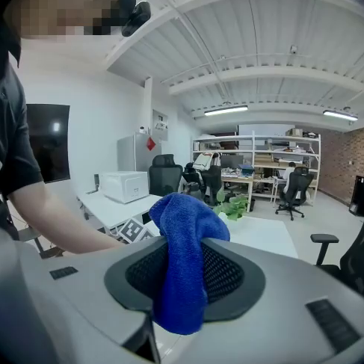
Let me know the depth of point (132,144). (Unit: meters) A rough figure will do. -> 1.4 m
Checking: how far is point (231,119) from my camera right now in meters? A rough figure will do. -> 3.2 m
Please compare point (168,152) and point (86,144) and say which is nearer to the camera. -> point (86,144)
